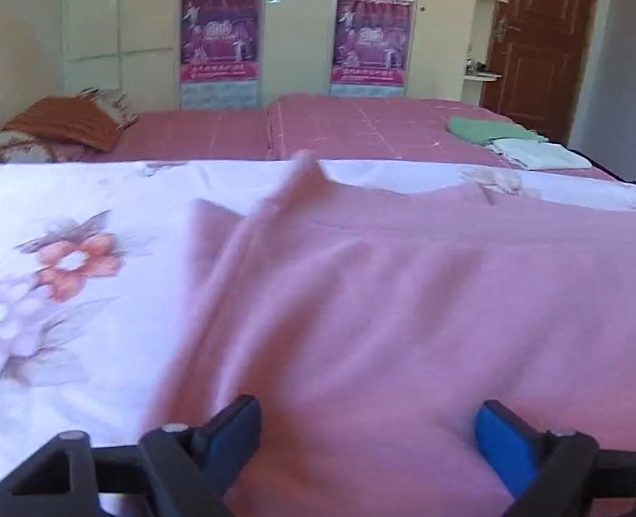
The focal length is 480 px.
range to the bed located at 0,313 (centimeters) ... 18.1
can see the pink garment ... Yes
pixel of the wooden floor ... No wooden floor in this image
